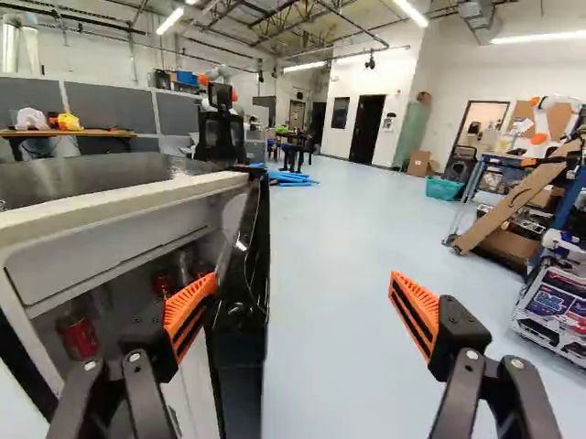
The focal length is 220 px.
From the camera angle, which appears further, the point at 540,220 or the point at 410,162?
the point at 410,162

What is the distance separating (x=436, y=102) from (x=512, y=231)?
5136mm

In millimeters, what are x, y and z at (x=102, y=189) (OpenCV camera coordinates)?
(-280, -54, 302)

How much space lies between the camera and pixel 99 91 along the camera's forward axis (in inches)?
88.18

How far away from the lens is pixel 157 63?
17.938ft

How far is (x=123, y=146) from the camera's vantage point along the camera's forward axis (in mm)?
2515

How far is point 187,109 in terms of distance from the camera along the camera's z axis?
2965 millimetres

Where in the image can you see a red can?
(80, 336)

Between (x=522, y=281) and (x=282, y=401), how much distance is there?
6.687 feet

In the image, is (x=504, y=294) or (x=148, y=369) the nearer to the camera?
(x=148, y=369)

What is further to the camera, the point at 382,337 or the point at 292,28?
the point at 292,28

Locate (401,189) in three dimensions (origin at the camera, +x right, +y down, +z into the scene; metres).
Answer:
(1.993, -0.773, 4.376)

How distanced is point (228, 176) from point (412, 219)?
2860 mm

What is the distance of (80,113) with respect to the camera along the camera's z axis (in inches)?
86.57

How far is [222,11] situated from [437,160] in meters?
6.88

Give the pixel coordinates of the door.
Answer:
[243, 366]

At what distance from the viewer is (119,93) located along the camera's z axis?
7.775 feet

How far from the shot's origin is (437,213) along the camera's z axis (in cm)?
316.3

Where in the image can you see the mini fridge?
(101,219)

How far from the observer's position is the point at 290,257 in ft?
5.45
